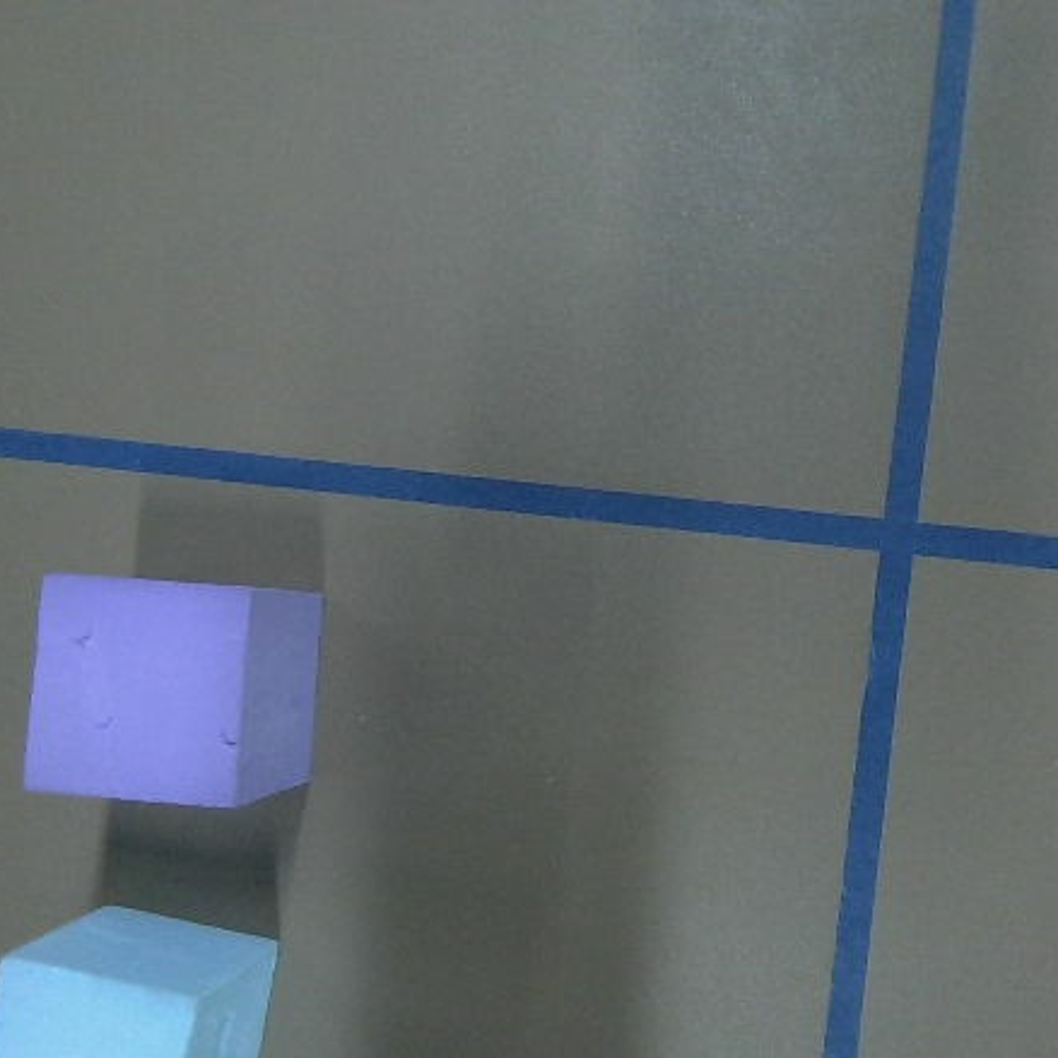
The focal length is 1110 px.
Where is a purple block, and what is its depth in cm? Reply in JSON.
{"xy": [174, 688], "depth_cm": 30.9}
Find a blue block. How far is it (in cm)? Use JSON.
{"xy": [126, 1023], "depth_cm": 30.2}
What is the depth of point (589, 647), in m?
0.360
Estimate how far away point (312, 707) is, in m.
0.366
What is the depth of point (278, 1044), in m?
0.366
